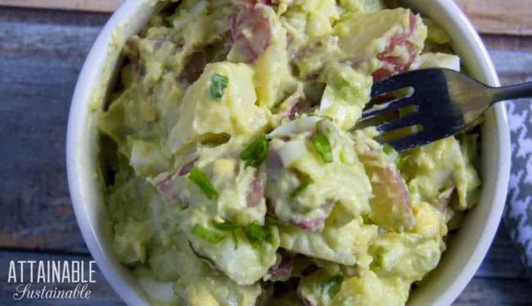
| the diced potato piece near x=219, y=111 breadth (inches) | 0.9 |
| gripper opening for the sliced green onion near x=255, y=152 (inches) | 0.3 |
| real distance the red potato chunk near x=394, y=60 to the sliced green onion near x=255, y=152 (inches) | 2.7 |
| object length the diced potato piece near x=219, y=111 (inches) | 1.4 |
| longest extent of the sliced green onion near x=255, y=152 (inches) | 0.5 |
